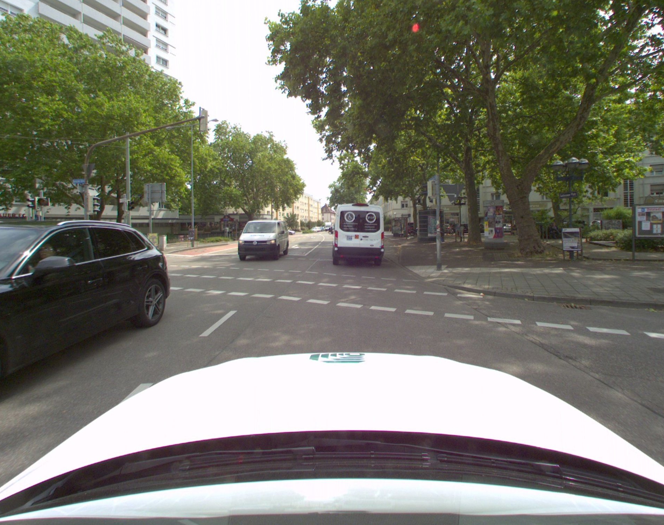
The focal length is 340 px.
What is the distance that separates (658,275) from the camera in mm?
9071

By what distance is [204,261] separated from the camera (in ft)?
52.1

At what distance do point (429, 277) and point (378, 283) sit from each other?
213cm

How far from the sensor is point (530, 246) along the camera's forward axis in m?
15.0

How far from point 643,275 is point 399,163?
72.7ft

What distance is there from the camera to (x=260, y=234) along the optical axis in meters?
16.4

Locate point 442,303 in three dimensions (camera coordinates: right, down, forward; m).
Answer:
(2.22, 0.80, 7.00)

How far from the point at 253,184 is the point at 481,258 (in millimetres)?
50321

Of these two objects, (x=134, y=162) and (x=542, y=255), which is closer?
(x=542, y=255)

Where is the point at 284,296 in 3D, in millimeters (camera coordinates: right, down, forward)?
(-1054, 709, 7499)

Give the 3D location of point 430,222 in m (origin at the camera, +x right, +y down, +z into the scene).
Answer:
(8.20, -3.33, 28.19)

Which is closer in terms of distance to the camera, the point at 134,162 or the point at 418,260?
the point at 418,260

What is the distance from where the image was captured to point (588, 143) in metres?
19.0

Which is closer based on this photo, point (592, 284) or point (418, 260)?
point (592, 284)

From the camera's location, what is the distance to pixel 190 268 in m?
13.2

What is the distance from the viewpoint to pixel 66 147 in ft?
91.4

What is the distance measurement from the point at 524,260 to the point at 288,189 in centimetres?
4066

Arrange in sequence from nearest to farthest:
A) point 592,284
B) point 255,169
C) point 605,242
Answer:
1. point 592,284
2. point 605,242
3. point 255,169

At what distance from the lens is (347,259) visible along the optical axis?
13.8 metres

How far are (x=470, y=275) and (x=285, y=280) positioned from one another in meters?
5.55

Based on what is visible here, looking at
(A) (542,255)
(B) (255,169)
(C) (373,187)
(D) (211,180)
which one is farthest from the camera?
(D) (211,180)

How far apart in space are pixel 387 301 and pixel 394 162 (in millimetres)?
25668

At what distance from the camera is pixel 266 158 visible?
2326 inches
